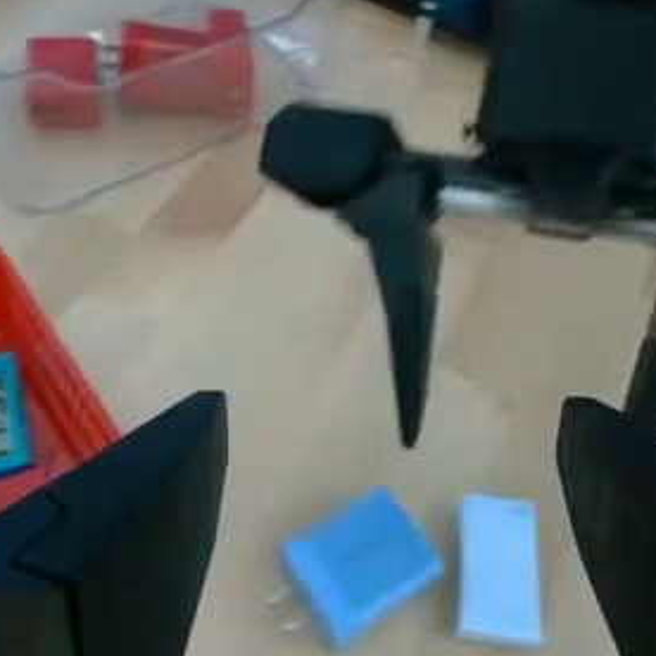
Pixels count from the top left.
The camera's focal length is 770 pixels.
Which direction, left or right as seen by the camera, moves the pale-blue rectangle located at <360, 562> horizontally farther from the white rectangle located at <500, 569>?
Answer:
left
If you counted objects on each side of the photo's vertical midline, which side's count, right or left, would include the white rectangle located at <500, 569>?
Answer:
right
